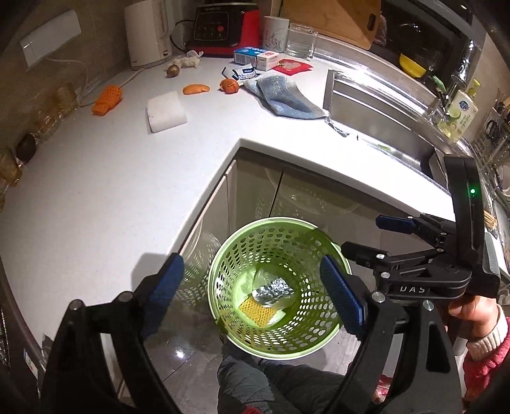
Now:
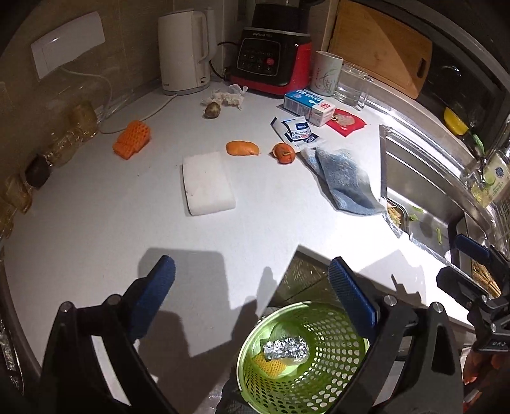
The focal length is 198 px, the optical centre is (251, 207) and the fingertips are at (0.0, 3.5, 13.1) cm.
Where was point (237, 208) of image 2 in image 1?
[189, 122]
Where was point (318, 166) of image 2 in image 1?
[258, 89]
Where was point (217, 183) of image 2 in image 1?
[173, 108]
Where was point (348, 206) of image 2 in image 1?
[285, 111]
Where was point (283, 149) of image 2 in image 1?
[228, 82]
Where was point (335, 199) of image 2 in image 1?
[273, 108]
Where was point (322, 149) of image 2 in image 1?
[261, 78]
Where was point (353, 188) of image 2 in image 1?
[284, 94]
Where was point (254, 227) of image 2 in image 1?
[202, 131]
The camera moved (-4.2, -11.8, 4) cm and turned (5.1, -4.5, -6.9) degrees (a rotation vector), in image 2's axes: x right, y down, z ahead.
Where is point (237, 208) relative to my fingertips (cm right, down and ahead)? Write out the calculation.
Same point in image 1: (189, 122)
Lens distortion: too large to triangulate
Depth by eye ≈ 25.7 cm
Right of the camera = (x - centre x) * depth / focal length = (237 - 251) * 25.7 / 198 = -1.8 cm
Down from the camera = (y - centre y) * depth / focal length = (208 - 207) * 25.7 / 198 = 0.1 cm
From the fingertips = (right, down, depth) - fingertips = (-1.8, 0.1, 25.7) - (0.0, 3.5, 13.1) = (-1.8, -3.4, 12.6) cm
If I closed now, would that point be between the fingertips? no
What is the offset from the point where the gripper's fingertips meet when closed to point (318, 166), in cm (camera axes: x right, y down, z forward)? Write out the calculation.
Same point in image 1: (258, 89)
Lens distortion: too large to triangulate
Depth by eye ≈ 29.4 cm
Right of the camera ≈ 10.6 cm
Down from the camera ≈ -6.6 cm
From the fingertips = (right, down, depth) - fingertips = (10.6, -6.6, 29.4) - (0.0, 3.5, 13.1) = (10.6, -10.1, 16.3) cm
If I closed now, would that point be between the fingertips? no
